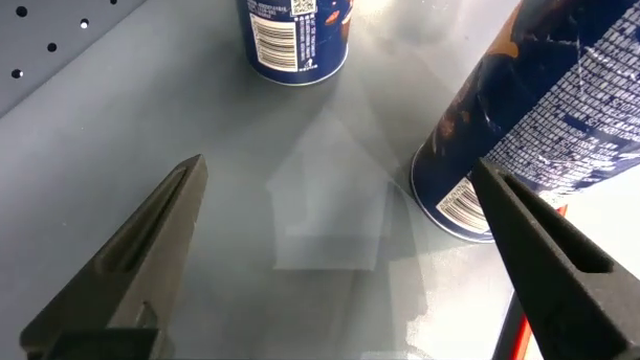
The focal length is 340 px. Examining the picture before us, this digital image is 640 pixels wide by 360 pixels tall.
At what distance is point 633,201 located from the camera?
0.186 metres

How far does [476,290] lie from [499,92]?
0.316ft

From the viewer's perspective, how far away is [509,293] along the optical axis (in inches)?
6.28

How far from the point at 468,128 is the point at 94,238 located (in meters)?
0.169

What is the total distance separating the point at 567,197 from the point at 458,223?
0.049 m

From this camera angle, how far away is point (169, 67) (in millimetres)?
208

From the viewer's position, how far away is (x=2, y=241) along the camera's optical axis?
156 millimetres

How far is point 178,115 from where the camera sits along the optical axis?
0.193 metres

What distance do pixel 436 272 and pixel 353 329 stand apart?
47mm

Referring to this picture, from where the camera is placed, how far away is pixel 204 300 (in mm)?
148

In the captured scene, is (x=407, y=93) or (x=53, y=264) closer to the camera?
(x=53, y=264)

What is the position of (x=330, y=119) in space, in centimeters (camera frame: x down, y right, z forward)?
(-3.4, 0.6, 19.5)

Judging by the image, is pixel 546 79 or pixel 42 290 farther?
pixel 42 290

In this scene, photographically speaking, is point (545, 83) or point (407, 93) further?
point (407, 93)

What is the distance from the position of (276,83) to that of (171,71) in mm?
64

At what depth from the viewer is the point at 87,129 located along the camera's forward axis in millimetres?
186

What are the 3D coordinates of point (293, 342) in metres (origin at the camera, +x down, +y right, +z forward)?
(0.068, -0.011, 0.143)

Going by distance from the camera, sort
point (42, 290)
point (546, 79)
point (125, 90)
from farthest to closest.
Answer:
point (125, 90), point (42, 290), point (546, 79)

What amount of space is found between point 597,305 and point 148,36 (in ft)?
0.832

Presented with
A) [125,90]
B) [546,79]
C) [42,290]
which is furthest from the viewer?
[125,90]

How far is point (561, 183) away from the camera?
0.109 meters

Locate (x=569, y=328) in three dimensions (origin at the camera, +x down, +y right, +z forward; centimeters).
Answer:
(3.4, 5.7, 7.8)

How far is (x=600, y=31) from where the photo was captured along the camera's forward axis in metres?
0.076
